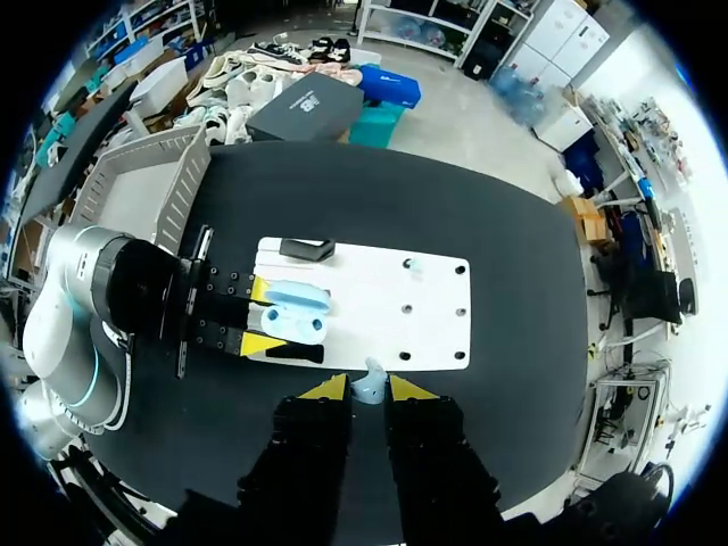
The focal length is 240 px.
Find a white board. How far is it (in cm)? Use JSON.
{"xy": [372, 323], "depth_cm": 29.6}
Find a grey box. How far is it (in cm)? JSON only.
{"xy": [320, 107], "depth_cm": 52.4}
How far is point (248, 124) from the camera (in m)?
0.469
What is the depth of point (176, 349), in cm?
14.9
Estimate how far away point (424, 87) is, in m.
1.558
